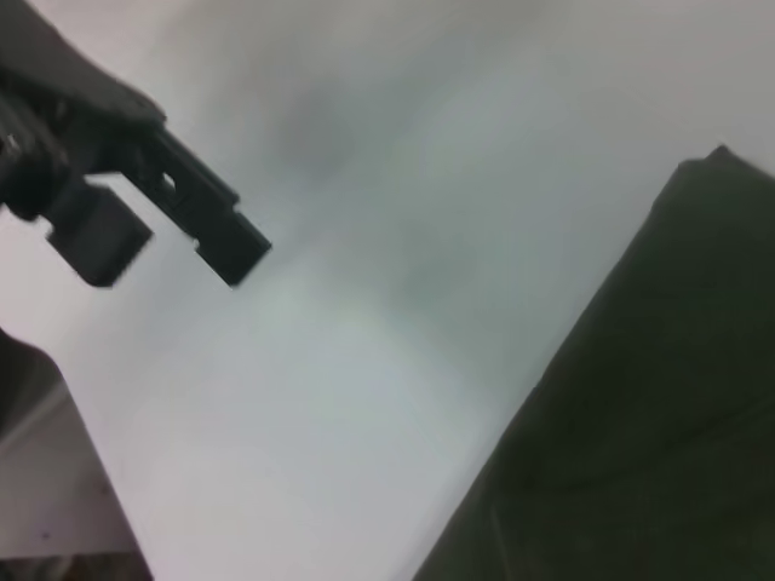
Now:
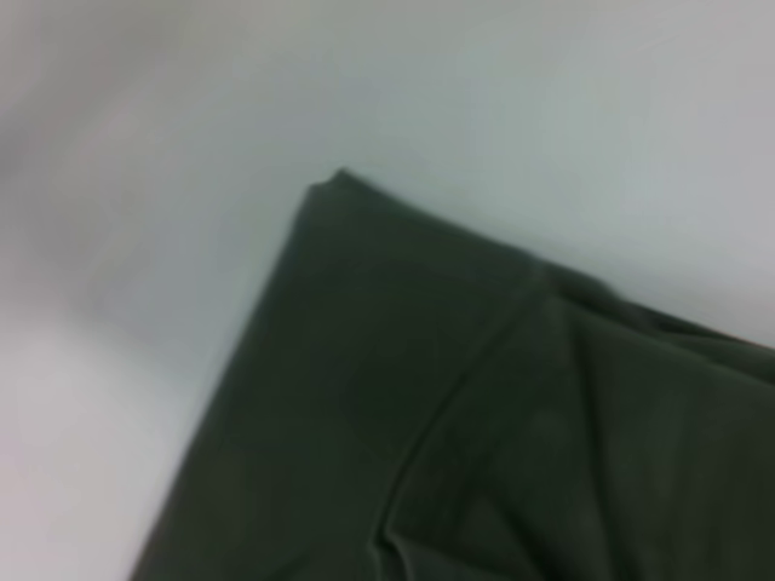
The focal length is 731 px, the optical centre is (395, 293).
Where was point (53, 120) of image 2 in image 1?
[390, 79]
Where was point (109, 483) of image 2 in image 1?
[398, 454]
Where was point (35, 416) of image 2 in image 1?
[337, 372]
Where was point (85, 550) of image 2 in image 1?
[366, 517]
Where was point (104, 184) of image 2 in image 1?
[431, 147]
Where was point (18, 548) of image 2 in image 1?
[304, 500]
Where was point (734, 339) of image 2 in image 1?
out of view
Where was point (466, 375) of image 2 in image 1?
out of view
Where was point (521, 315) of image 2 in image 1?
out of view
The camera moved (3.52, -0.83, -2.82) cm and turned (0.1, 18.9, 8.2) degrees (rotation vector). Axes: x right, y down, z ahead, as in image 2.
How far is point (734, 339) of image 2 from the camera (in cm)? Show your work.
Match in image 1: out of view, so can't triangulate
Depth by eye ≈ 29.3 cm
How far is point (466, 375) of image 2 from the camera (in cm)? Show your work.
Match in image 1: out of view, so can't triangulate
Depth by eye ≈ 30.5 cm
